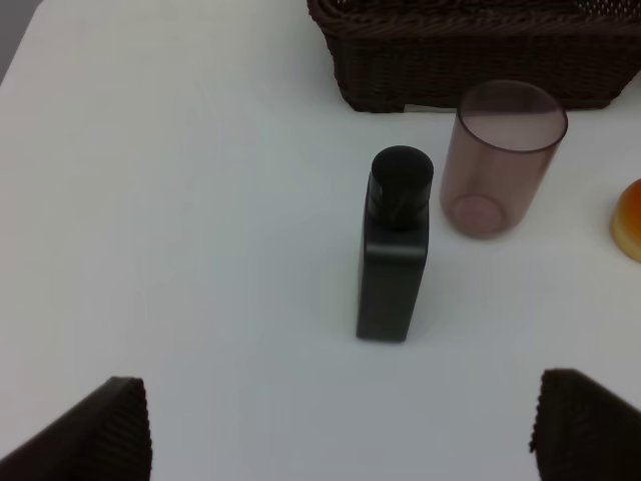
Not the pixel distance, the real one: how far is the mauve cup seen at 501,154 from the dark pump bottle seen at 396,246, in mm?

99 mm.

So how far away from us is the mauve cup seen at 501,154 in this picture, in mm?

361 mm.

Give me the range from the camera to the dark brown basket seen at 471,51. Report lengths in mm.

445 mm.

